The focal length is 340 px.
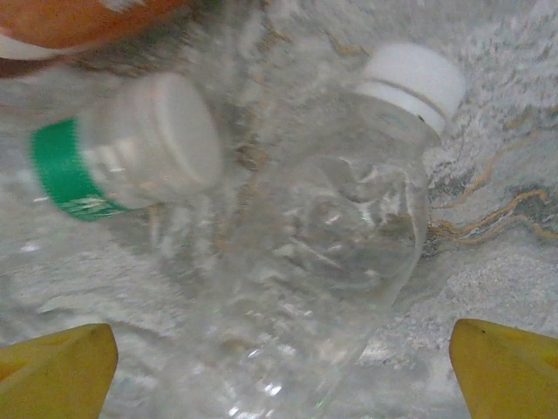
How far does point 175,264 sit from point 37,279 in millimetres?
79

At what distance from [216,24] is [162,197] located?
7.5 cm

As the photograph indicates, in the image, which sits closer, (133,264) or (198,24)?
(198,24)

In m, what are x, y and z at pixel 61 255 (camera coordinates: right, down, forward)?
(-0.108, 0.022, 0.167)

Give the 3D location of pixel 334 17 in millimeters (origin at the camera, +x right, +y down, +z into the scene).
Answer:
(20, -71, 125)

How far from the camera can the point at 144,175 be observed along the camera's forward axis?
10.0 cm

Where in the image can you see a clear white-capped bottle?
[349,227]

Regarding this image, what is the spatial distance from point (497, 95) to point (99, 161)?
0.440 feet

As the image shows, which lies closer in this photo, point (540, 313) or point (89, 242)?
point (540, 313)

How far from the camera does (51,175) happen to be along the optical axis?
0.332ft

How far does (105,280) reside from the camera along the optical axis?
16.5cm

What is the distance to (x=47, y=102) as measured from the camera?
15.4 cm

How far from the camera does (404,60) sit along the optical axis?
0.097 meters

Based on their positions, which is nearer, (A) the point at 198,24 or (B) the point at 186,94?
(B) the point at 186,94

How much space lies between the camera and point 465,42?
11.9cm

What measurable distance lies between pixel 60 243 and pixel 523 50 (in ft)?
0.691

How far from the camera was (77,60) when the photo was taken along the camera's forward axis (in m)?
0.148

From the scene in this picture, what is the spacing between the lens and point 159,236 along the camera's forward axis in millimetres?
155
